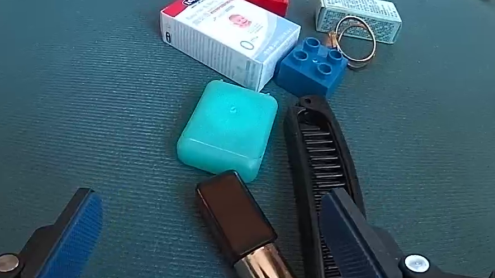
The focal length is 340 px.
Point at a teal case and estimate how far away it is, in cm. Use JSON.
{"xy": [228, 129], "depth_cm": 15.9}
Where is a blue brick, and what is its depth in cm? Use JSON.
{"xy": [312, 65], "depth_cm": 18.7}
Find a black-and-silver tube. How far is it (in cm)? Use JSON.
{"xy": [248, 241], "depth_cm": 12.2}
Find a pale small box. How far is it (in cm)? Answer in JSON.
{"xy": [361, 10], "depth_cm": 22.1}
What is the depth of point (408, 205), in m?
0.148
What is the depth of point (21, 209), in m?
0.141
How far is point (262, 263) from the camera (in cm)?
11.7
